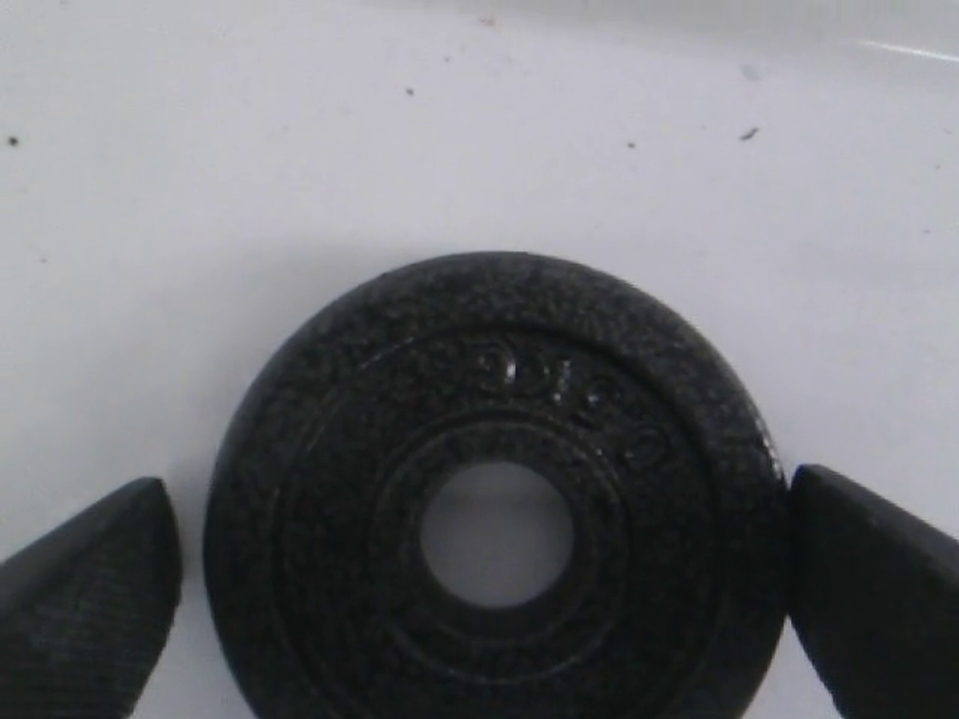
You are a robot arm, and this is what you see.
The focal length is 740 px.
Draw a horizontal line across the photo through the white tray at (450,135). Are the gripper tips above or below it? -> below
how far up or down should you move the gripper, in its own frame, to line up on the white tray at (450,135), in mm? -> up 61
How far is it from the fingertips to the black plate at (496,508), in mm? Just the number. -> 6
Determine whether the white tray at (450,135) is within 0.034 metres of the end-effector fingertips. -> no
